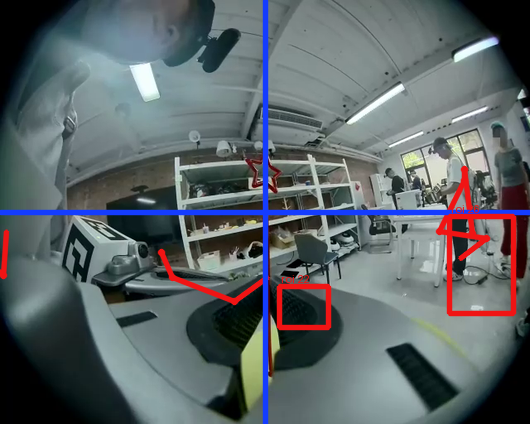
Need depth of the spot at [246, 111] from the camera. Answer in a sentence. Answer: The spot at [246, 111] lies at roughly 179 centimetres from the camera.
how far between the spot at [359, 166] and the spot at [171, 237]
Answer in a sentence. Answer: Taking depth into account, the spot at [359, 166] and the spot at [171, 237] are 588 centimetres apart.
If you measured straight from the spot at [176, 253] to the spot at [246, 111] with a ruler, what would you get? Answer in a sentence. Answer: Taking depth into account, the spot at [176, 253] and the spot at [246, 111] are 270 centimetres apart.
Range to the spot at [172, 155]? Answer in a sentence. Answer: The spot at [172, 155] has a depth from the camera of 189 centimetres.
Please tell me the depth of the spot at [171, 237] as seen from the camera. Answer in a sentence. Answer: From the viewpoint of this photo, the spot at [171, 237] is 141 centimetres away.
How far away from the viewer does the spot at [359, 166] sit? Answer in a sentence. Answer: Judging by eye, the spot at [359, 166] is 399 centimetres from the camera.
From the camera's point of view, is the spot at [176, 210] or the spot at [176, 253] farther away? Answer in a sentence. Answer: Seen from the camera, of the spot at [176, 253] and the spot at [176, 210] the further one is the spot at [176, 253].
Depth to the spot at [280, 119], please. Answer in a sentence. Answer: The spot at [280, 119] is at a depth of 185 centimetres.
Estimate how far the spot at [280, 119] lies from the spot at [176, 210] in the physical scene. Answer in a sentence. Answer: The spot at [176, 210] and the spot at [280, 119] are 217 centimetres apart.
